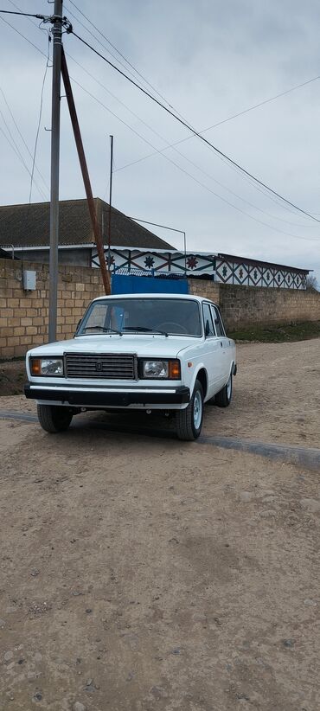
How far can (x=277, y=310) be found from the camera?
1136 inches

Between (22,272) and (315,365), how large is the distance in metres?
6.90

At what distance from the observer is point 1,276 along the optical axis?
11.1m

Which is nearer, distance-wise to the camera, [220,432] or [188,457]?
[188,457]

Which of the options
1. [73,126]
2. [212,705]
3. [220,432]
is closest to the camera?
[212,705]

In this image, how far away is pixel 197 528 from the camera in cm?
362

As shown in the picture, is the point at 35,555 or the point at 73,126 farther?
the point at 73,126

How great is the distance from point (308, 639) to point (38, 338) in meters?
10.5

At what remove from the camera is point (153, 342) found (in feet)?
18.0

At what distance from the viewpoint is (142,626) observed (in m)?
2.61

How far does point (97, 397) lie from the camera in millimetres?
5129

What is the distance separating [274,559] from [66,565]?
119 cm

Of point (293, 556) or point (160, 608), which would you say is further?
point (293, 556)

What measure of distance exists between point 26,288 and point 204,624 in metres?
9.98

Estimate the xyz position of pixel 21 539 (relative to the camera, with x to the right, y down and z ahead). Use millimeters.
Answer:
(-862, 1141, 3492)

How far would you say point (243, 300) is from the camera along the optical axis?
24500mm

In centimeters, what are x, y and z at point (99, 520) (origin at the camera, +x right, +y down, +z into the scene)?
(-41, 110, 375)

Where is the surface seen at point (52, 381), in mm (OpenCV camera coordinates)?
(-1024, 251, 5348)

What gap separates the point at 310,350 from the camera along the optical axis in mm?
17516

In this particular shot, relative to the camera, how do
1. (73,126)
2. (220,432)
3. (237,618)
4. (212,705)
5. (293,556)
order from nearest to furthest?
(212,705)
(237,618)
(293,556)
(220,432)
(73,126)

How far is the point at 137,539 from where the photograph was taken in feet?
11.4

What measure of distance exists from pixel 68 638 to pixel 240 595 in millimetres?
891

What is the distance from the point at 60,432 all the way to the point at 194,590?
11.0 ft
